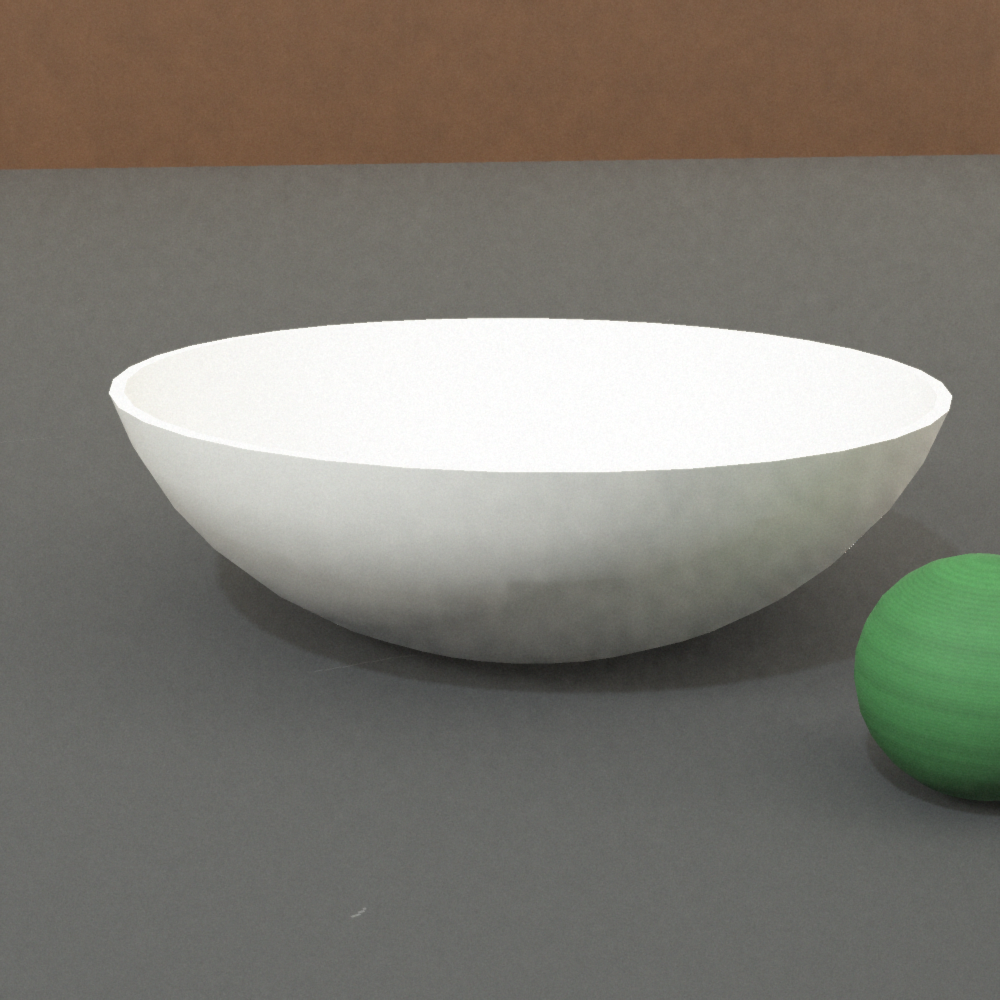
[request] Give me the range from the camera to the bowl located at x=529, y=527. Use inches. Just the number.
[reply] 9.8
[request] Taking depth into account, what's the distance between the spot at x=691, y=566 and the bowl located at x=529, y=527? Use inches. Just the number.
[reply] 1.3
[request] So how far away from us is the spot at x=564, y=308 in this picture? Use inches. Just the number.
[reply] 33.4
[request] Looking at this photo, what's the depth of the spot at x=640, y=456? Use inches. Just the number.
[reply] 15.7
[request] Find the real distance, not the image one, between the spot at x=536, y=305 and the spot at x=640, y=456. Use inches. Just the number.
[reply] 18.6
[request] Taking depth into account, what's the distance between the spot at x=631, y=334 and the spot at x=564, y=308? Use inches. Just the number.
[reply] 17.4
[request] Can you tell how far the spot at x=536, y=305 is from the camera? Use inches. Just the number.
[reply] 33.9
